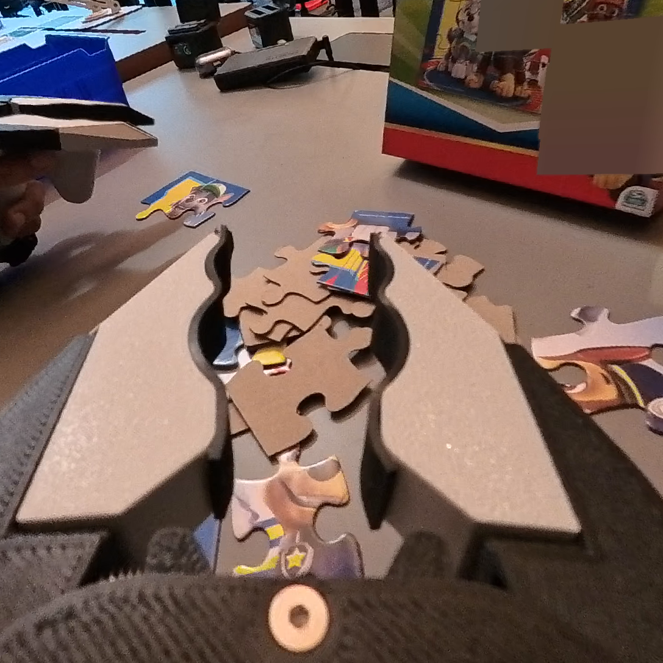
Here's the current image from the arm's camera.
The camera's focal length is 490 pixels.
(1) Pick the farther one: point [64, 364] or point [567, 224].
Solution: Farther: point [567, 224]
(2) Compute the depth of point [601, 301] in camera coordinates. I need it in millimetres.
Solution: Roughly 244 mm from the viewpoint.
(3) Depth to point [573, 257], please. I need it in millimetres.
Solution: 268 mm, roughly.
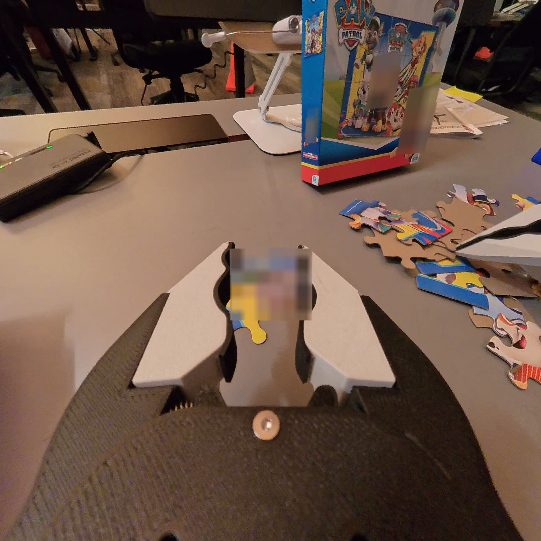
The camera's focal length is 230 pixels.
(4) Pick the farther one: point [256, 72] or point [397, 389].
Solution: Farther: point [256, 72]
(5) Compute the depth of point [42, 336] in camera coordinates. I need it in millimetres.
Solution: Roughly 172 mm from the viewpoint.
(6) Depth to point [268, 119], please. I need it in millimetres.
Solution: 404 mm, roughly.
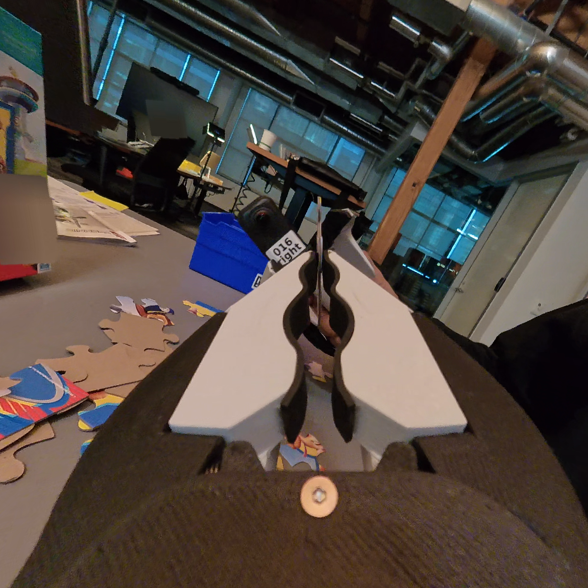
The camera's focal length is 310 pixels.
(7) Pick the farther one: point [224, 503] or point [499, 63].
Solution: Farther: point [499, 63]
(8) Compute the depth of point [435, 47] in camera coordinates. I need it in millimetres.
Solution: Roughly 2489 mm from the viewpoint.
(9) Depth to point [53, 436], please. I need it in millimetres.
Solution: 196 mm, roughly.
